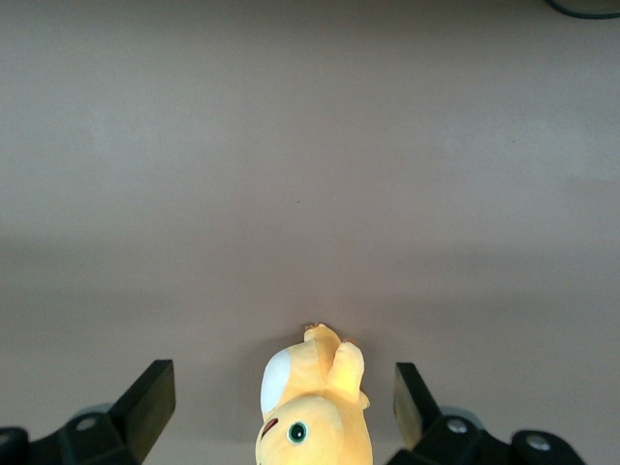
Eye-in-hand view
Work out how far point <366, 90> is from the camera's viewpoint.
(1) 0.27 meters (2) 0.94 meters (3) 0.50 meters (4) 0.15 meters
(3) 0.50 meters
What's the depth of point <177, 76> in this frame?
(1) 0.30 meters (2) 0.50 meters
(2) 0.50 meters
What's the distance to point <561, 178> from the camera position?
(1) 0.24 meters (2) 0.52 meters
(2) 0.52 meters
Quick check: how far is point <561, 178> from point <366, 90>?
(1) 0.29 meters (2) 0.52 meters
(1) 0.29 meters
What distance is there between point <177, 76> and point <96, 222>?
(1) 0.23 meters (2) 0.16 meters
(1) 0.23 meters
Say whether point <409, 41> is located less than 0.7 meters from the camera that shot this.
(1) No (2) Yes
(2) Yes
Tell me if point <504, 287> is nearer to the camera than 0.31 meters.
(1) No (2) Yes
(1) No
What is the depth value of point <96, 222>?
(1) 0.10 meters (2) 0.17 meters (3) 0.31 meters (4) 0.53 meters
(4) 0.53 meters
